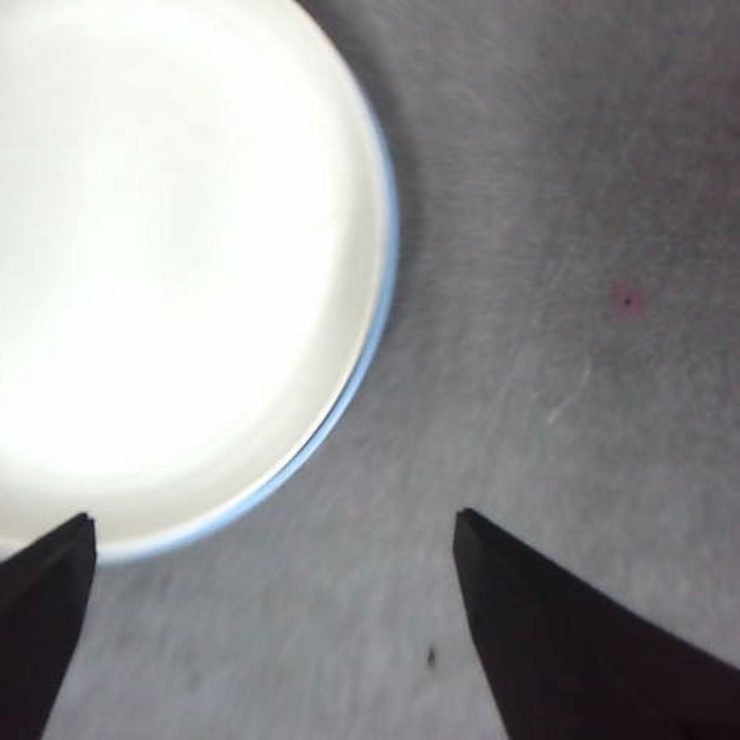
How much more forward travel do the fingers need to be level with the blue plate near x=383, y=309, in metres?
approximately 0.110 meters
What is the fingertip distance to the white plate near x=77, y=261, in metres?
approximately 0.163 meters
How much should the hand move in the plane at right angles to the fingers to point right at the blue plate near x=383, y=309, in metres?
right by 0.034 meters, up by 0.009 meters
